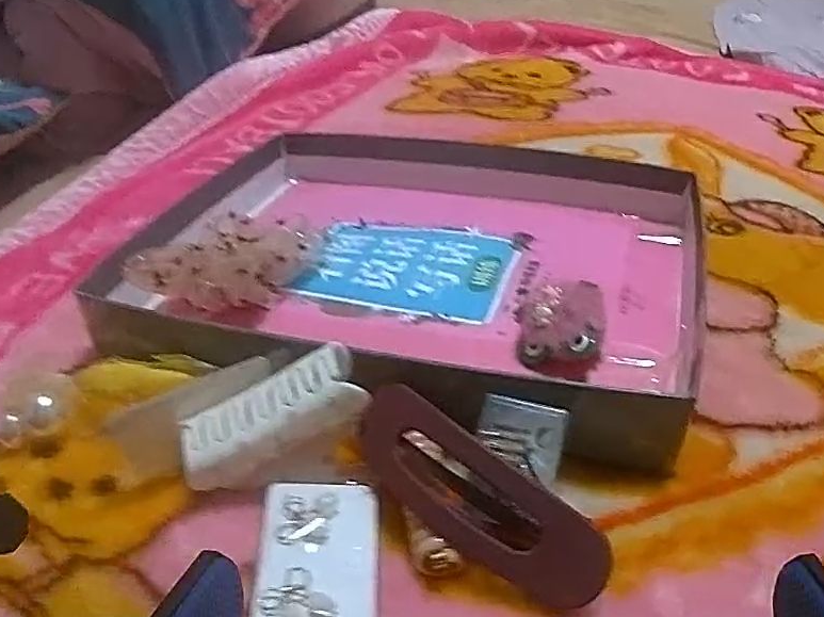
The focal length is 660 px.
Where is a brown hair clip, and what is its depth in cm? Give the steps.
Position in the image: (482, 504)
Opposite edges: (451, 544), (509, 465)
Size in pixels = √((509 − 451)² + (544 − 465)²) = 98 px
Real size ≈ 3.3 cm
Distance from the camera = focal length × real size ÷ size in pixels = 660 × 3.3 ÷ 98 = 22.2 cm
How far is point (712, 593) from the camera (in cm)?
21.5
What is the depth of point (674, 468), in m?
0.26
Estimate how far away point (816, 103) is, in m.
0.64
